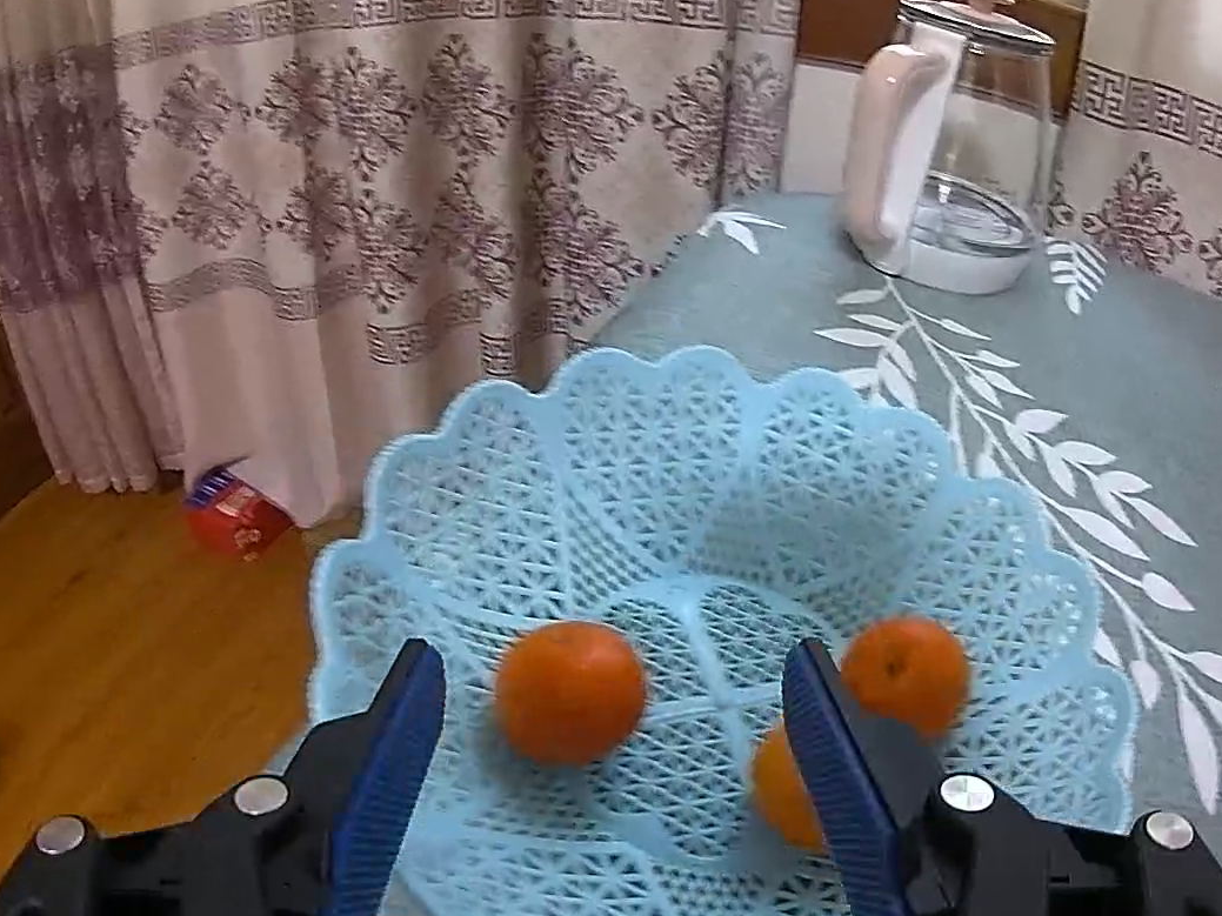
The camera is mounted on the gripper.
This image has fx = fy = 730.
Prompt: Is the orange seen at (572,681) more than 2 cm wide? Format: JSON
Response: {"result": true}

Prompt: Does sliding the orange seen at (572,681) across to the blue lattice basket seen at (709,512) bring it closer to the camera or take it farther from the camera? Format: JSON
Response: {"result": "farther"}

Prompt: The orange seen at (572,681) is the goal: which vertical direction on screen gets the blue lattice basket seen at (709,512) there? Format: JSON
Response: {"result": "down"}

